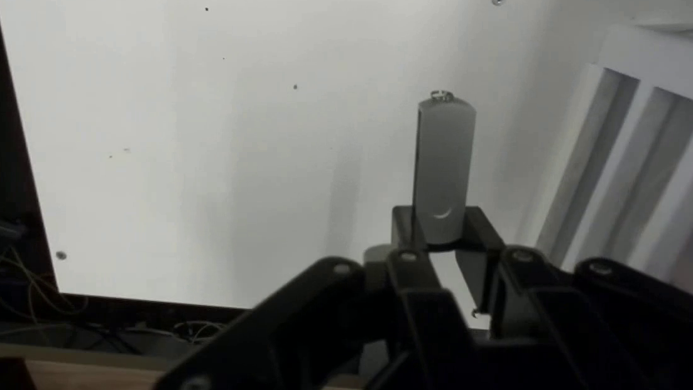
does pixel (423,282) sit further than 5.1 cm away from the lens -> yes
Check if pixel (73,66) is closer to camera than pixel (257,370). -> no
Depth of pixel (58,157) from the viewer? -> 34.0 cm
From where the camera stands, is pixel (662,216) or pixel (213,163) closer? -> pixel (662,216)
How far is pixel (132,156) from where the picture was taken? -> 33.6 cm
